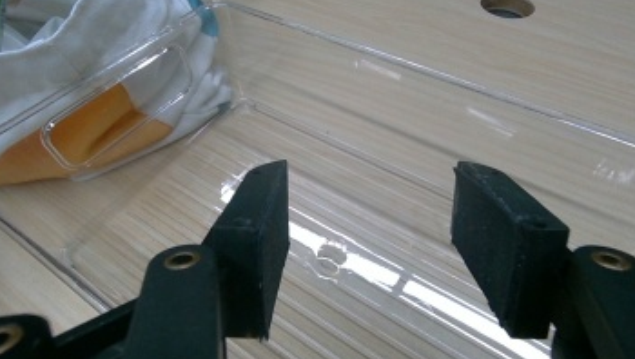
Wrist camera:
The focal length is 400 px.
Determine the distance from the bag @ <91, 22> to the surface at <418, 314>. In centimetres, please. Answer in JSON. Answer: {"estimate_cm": 20.7}
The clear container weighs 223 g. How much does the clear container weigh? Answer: The clear container weighs 223 g.
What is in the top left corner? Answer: It's a piece of white fabric with orange and blue parts, possibly a bag or a garment.
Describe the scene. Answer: Two dark gripper fingers reach over a clear plastic container on a light wood-look surface. White fabric with orange and blue parts lies at the upper left, and there is a round hole in the surface near the top right.
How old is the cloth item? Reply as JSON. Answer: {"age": null, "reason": "The photo can't show how old it is."}
